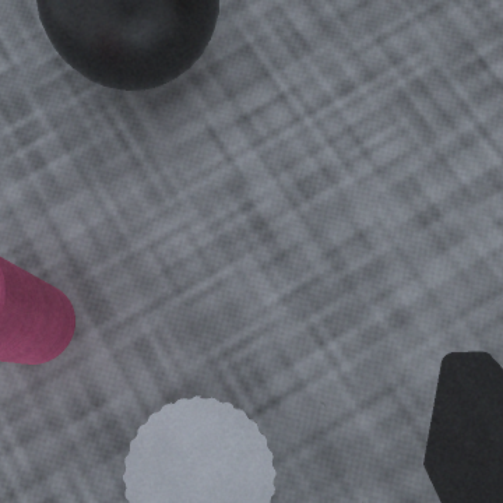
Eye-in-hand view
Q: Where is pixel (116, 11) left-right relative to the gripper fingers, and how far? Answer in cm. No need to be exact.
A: 2 centimeters left
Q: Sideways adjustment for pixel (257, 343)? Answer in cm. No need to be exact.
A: 3 centimeters right
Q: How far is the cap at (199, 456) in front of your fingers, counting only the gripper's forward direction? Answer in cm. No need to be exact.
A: 8 centimeters
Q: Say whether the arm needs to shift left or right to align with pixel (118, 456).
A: left
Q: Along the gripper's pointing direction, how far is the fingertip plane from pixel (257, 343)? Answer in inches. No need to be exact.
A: 4 inches
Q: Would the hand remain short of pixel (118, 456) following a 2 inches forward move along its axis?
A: yes
